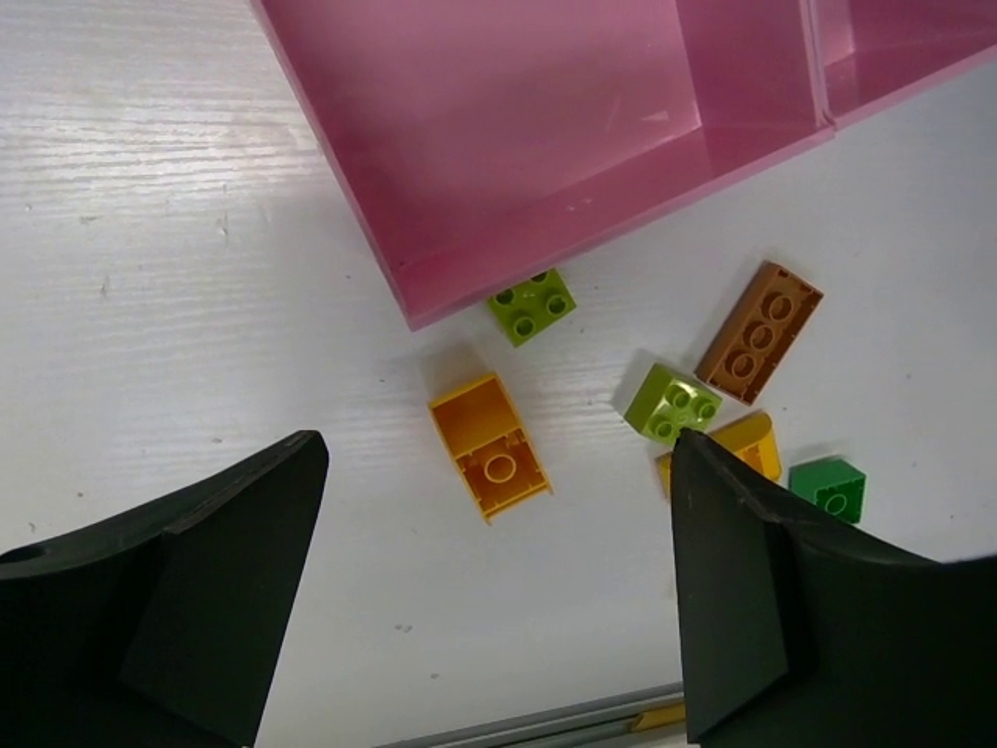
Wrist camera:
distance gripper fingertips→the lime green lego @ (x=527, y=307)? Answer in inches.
Approximately 4.4 in.
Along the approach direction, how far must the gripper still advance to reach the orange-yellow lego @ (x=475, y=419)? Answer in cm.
Approximately 6.4 cm.
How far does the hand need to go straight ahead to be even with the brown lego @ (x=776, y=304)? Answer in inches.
Approximately 5.3 in.
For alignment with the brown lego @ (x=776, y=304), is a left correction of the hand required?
No.
